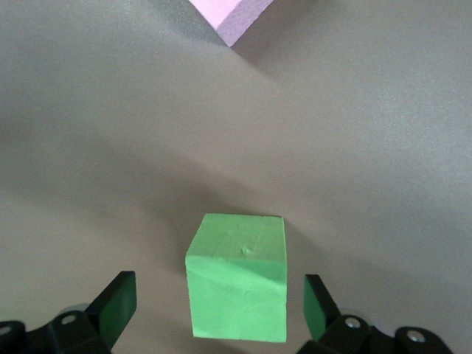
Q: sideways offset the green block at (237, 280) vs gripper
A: 0.4 inches right
